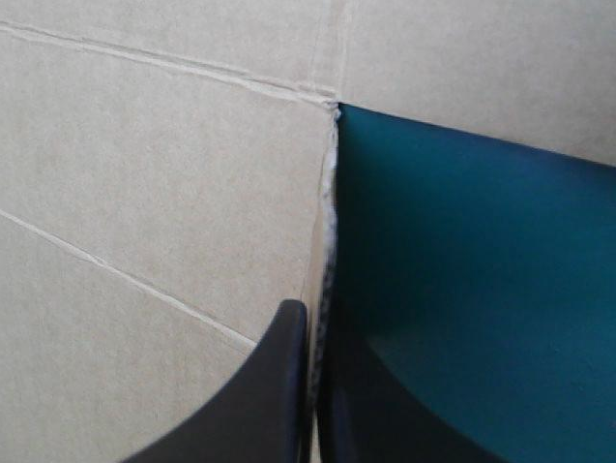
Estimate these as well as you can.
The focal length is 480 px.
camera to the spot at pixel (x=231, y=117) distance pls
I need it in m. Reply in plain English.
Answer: The depth of the spot at pixel (x=231, y=117) is 0.168m.
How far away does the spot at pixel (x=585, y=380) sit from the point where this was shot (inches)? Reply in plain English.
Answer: The camera sees the spot at pixel (x=585, y=380) at a depth of 5.0in.
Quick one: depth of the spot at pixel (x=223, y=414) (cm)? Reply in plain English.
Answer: In this image, the depth of the spot at pixel (x=223, y=414) is roughly 7.2cm.
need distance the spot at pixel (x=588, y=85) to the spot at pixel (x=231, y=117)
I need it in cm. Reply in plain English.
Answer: The direct distance between the spot at pixel (x=588, y=85) and the spot at pixel (x=231, y=117) works out to 10.9cm.
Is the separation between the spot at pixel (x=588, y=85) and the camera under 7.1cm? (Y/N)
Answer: N
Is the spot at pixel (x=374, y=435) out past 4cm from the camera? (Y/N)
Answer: Y
